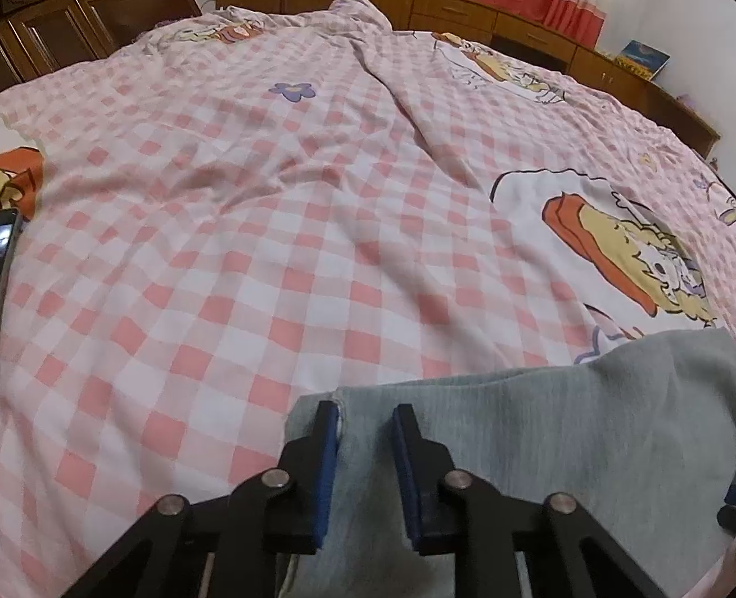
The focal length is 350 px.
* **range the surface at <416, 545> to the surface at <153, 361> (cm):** 12.4
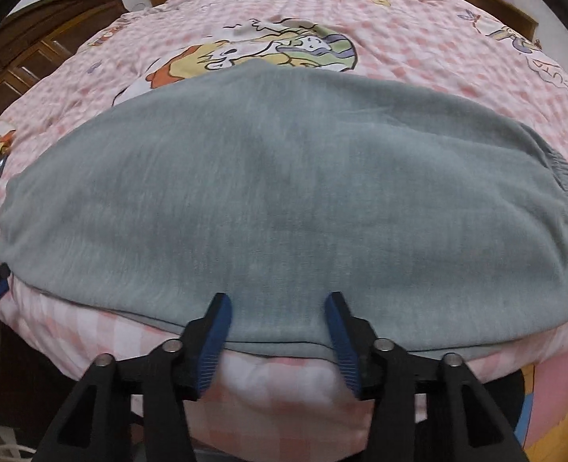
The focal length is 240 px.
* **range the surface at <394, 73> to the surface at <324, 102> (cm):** 13.6
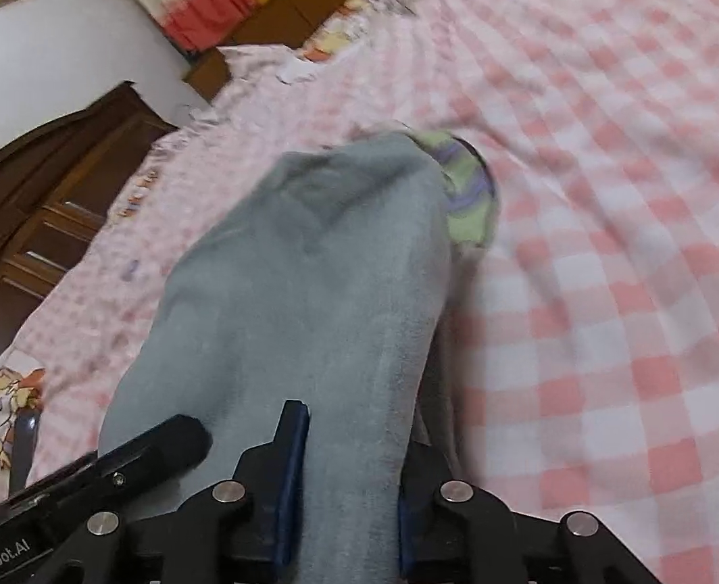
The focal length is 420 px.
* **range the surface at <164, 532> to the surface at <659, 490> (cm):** 12.6
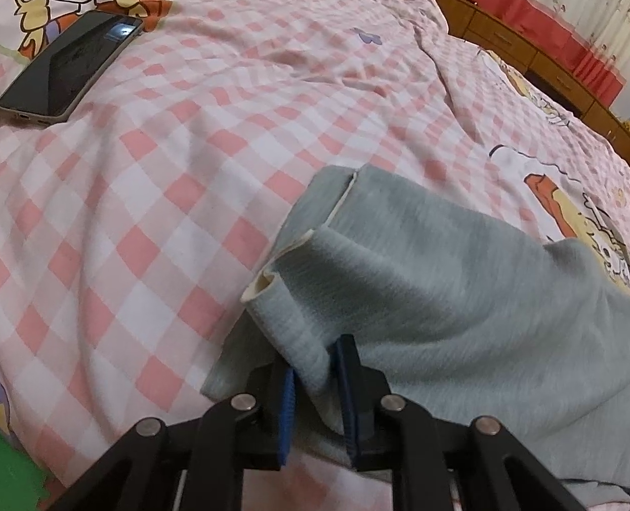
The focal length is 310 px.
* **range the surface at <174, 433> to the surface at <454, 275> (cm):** 12.6
